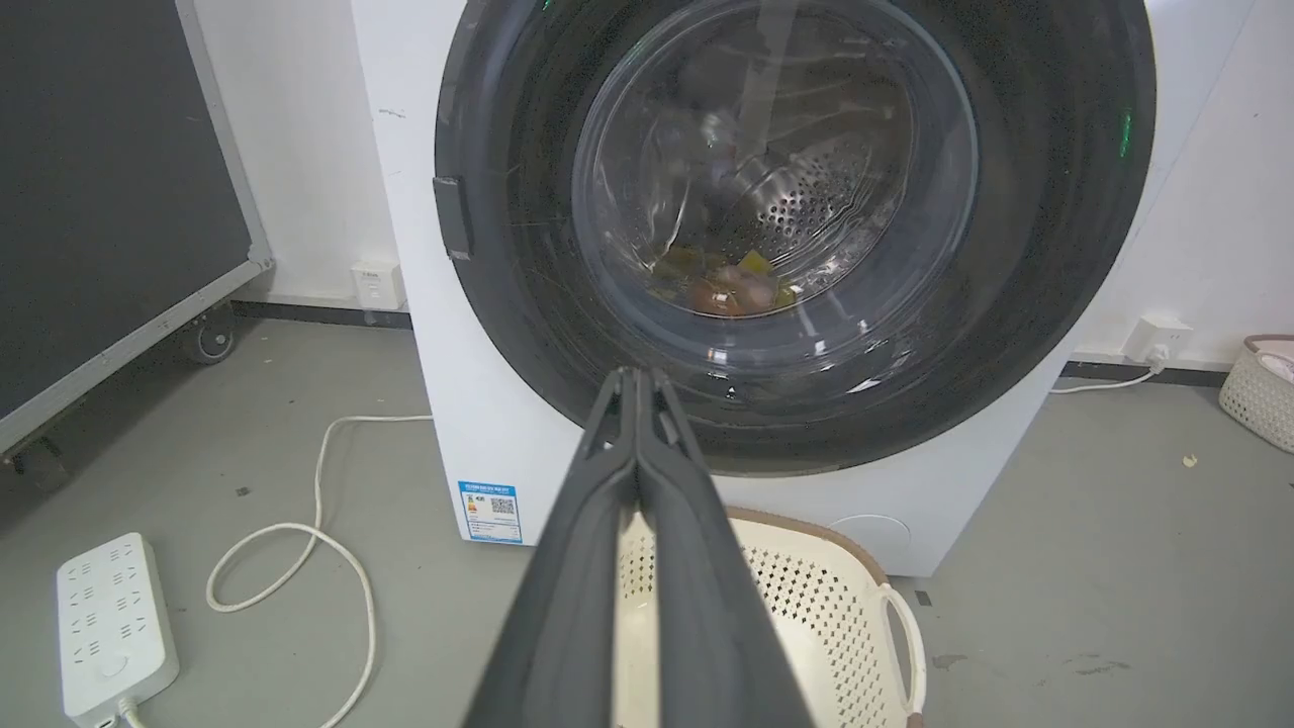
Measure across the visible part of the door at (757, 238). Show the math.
Actual size ~ 49.0 cm
Endpoints: (446, 238), (1123, 238)
Apparent size = 1123 - 446 = 677 px
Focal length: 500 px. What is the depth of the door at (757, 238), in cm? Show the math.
Distance from the camera = focal length * actual size / apparent size = 500 * 49.0 / 677 = 36.2 cm
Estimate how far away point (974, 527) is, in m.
0.736
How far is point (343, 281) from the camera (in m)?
1.100
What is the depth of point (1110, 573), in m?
0.672
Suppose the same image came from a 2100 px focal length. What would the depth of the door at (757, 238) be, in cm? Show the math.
Distance from the camera = focal length * actual size / apparent size = 2100 * 49.0 / 677 = 152.0 cm
